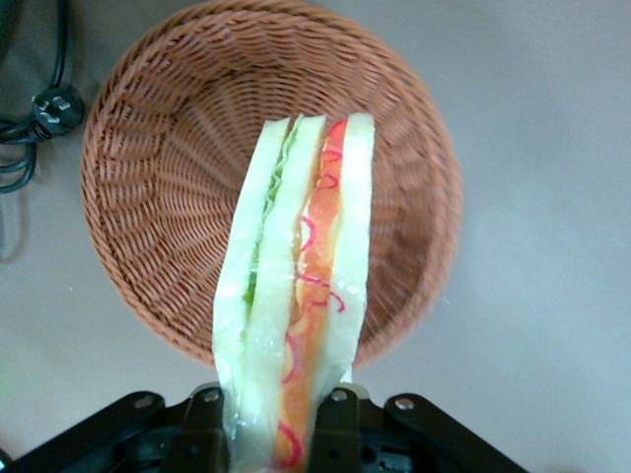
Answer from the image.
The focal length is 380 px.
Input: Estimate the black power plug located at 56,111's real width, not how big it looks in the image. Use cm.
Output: 4.0
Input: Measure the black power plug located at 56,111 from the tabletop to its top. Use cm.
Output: 3.7
